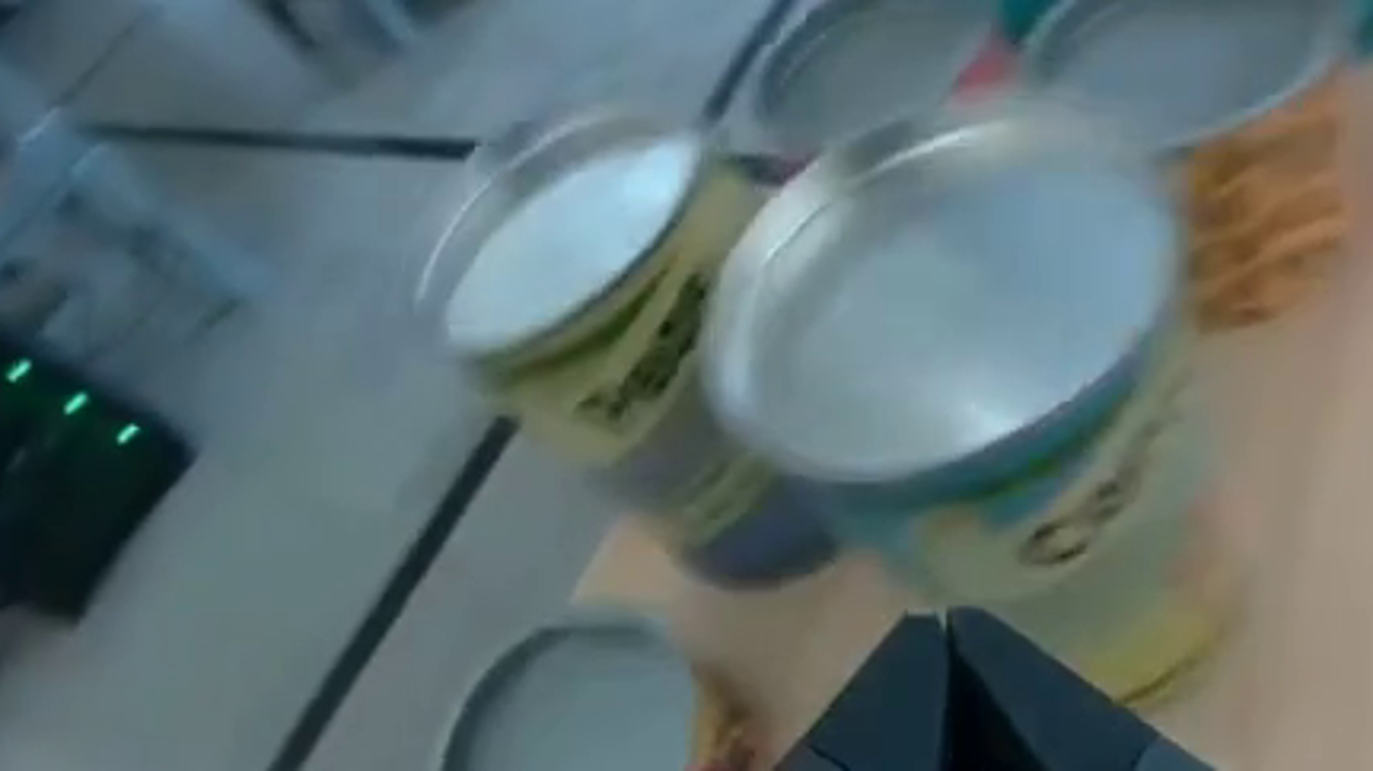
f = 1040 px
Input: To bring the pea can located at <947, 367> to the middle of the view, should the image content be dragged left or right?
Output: Left.
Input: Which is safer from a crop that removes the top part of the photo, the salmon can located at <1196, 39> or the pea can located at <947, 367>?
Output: The pea can.
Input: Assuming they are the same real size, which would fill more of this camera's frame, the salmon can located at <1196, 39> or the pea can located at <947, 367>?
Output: The pea can.
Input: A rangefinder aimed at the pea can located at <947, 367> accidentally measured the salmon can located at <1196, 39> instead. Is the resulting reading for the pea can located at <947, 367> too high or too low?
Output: Too high.
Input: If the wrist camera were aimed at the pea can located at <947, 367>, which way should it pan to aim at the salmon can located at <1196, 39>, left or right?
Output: Right.
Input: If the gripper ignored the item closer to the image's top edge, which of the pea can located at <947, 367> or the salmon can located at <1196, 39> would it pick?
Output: The pea can.
